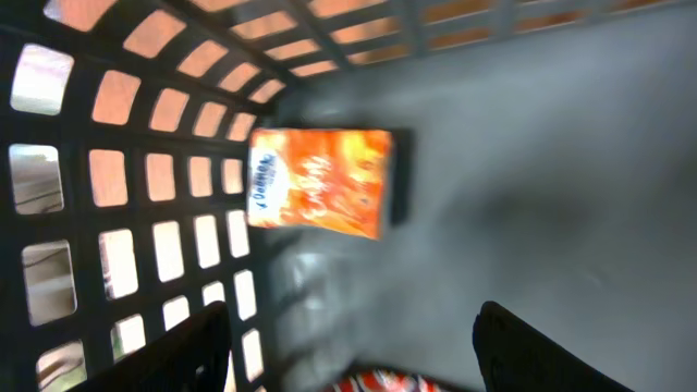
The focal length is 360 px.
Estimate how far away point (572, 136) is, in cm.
17.0
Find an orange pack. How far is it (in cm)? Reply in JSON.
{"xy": [318, 169], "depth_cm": 17.6}
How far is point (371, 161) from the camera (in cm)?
17.0
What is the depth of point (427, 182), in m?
0.192
